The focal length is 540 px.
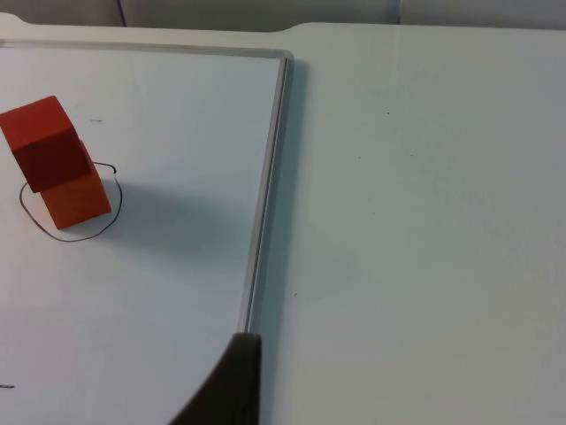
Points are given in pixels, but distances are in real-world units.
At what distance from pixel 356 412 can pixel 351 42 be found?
48.4cm

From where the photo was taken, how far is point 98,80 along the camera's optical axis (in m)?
0.635

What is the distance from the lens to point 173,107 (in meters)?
0.599

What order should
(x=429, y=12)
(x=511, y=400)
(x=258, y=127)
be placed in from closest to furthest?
(x=511, y=400) → (x=258, y=127) → (x=429, y=12)

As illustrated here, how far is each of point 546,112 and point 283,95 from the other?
28.7 centimetres

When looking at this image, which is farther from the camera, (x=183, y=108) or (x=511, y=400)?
(x=183, y=108)

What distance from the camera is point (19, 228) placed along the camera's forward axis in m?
0.487

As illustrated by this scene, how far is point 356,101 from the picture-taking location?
61.2 cm

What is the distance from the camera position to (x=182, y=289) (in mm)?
443

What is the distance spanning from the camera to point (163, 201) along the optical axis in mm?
506

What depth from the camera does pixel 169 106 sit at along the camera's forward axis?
60.0 cm

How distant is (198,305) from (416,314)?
0.572ft

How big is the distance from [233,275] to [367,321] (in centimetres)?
11.7

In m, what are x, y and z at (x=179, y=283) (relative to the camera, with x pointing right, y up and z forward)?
(-0.085, -0.046, 0.447)

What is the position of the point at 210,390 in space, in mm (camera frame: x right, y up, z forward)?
(-12, -26, 88)

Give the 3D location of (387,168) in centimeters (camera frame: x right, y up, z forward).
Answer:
(10.6, 5.9, 53.9)

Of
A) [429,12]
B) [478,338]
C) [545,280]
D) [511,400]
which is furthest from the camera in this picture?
[429,12]

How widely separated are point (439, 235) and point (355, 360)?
148 millimetres

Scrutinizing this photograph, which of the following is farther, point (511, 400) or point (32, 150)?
point (32, 150)

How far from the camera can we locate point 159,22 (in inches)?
30.97

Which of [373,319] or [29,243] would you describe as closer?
[373,319]

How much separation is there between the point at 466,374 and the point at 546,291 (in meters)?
0.106

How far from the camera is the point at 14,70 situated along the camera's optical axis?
2.141 ft
